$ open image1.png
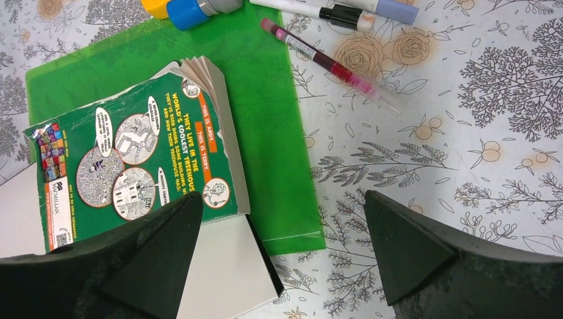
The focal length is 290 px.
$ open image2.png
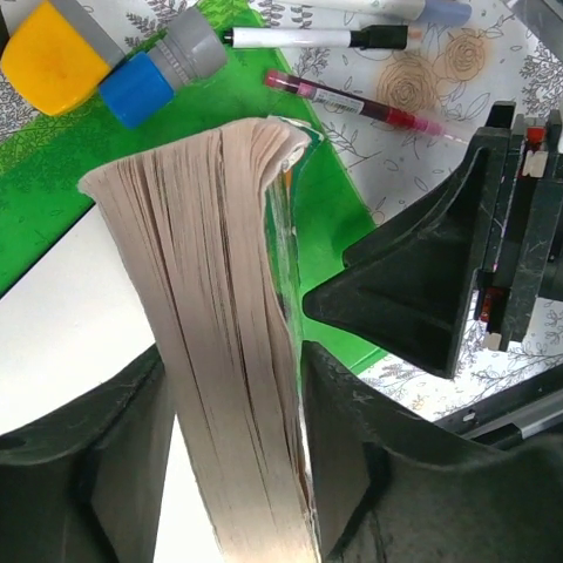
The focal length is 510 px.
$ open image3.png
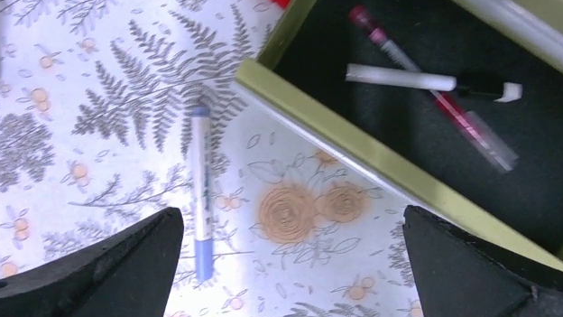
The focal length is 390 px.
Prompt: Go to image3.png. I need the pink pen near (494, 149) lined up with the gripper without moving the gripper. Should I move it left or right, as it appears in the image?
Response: left

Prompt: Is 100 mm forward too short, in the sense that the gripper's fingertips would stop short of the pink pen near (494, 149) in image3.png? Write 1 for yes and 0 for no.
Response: 0

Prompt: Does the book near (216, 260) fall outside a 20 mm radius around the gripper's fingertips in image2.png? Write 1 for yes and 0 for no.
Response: 1

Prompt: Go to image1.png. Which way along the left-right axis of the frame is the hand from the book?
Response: right

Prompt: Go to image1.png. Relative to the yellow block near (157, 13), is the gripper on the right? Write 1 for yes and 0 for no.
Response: 1

